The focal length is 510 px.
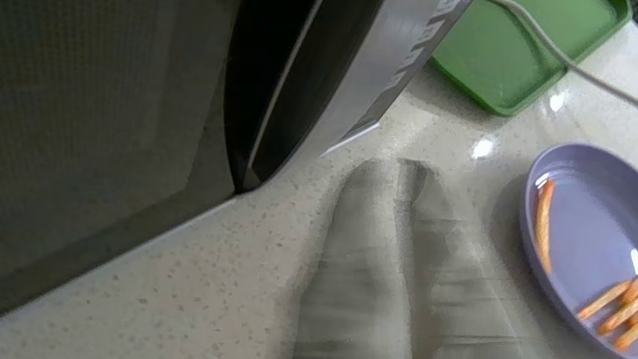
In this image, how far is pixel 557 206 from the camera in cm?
41.8

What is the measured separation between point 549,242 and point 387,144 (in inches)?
6.24

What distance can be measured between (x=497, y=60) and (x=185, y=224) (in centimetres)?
32.6

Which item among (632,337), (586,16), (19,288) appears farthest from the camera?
(586,16)

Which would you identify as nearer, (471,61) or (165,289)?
(165,289)

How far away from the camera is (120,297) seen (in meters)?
0.23

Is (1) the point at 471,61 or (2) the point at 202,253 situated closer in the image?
(2) the point at 202,253

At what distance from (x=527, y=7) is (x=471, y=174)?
9.00 inches

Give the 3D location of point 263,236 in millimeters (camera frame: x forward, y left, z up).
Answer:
(271, 30, -31)

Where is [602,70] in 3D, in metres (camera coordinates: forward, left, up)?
(0.525, -0.302, 0.116)

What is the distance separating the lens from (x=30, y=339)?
0.705 ft

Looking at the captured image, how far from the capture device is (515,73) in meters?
0.46

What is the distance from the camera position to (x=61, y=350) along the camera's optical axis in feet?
0.71

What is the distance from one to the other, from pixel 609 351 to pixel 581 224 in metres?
0.12

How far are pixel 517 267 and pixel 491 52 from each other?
20.2 cm

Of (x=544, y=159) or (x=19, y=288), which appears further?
(x=544, y=159)

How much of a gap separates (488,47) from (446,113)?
9.7cm

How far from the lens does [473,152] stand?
15.69 inches

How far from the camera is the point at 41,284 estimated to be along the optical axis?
223 mm

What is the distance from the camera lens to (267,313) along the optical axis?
254mm

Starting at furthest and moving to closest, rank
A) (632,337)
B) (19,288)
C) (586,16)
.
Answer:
(586,16)
(632,337)
(19,288)

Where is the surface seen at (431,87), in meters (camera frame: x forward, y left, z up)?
(0.413, -0.092, 0.075)

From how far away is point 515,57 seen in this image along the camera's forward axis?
466 mm
